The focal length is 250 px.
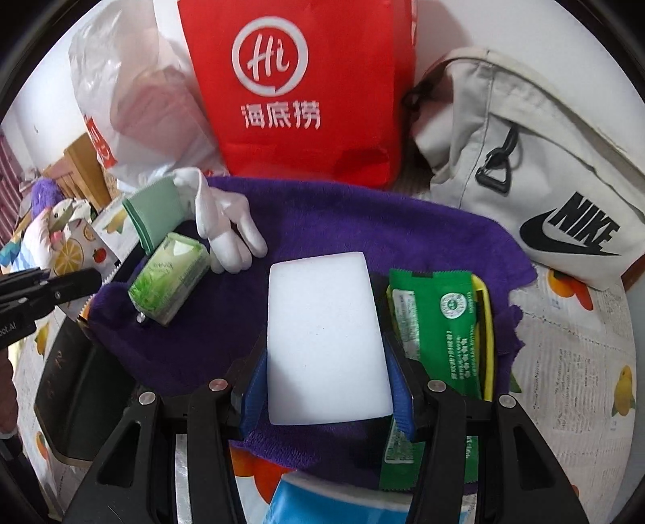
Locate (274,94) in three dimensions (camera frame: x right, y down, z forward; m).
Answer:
(-0.051, -0.173, 0.189)

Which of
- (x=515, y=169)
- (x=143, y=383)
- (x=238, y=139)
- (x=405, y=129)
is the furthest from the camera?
(x=238, y=139)

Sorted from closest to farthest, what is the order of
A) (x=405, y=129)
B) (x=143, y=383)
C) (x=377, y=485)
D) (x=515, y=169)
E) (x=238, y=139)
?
(x=377, y=485), (x=143, y=383), (x=515, y=169), (x=405, y=129), (x=238, y=139)

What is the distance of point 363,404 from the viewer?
85mm

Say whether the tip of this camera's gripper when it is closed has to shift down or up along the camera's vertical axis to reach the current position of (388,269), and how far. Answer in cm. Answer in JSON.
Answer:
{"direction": "up", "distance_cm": 4.1}

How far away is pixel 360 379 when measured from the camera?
9.0 cm

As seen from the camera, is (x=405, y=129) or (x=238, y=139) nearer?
(x=405, y=129)

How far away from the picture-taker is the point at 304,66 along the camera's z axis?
158 millimetres

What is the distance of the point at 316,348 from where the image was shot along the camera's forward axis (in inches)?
3.86

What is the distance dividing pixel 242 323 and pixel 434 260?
16.4cm

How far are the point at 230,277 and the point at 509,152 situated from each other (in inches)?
10.41

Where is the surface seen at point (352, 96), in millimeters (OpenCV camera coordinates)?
(21, -151, 171)

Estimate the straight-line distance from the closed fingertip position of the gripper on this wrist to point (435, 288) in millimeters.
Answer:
70

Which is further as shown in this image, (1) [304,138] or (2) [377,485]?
(1) [304,138]

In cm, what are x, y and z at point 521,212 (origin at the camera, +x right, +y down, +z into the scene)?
(17.0, -5.4, 16.5)

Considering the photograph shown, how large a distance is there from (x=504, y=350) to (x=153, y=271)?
0.894 feet

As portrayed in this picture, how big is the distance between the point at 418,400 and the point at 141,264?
0.842ft

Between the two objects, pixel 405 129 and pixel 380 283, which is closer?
pixel 380 283

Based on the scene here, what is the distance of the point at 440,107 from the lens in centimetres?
18.6

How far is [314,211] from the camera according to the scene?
0.231m

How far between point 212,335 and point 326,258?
11.7cm

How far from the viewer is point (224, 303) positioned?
0.624 ft

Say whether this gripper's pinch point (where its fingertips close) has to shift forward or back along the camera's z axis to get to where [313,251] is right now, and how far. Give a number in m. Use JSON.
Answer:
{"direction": "forward", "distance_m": 0.084}

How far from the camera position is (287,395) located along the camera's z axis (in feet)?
0.297

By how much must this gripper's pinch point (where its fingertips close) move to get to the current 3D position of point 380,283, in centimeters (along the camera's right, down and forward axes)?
(3.7, -3.0, 4.9)

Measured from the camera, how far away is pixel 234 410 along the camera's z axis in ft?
0.219

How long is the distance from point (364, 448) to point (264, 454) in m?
0.054
